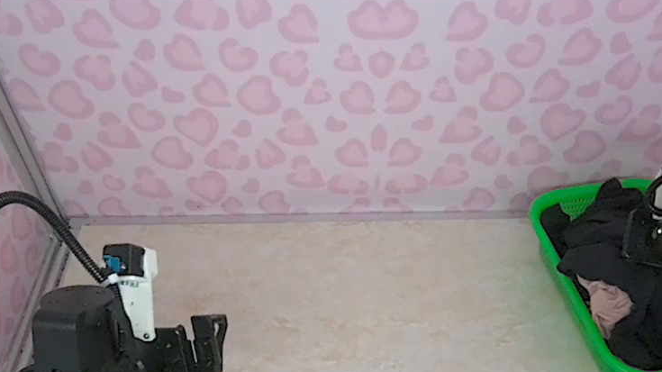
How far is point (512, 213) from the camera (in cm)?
126.3
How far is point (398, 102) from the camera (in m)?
1.084
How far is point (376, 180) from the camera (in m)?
1.209
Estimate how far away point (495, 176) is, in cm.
120.6
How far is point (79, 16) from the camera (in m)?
0.969
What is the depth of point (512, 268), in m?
1.160
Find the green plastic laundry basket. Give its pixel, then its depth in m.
(572, 201), 1.143 m
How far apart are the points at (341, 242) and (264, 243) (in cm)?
13.8
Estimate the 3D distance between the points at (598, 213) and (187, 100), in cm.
68.8
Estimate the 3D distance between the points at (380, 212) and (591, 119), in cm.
39.7
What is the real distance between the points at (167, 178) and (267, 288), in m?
0.276
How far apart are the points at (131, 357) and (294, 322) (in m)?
0.486
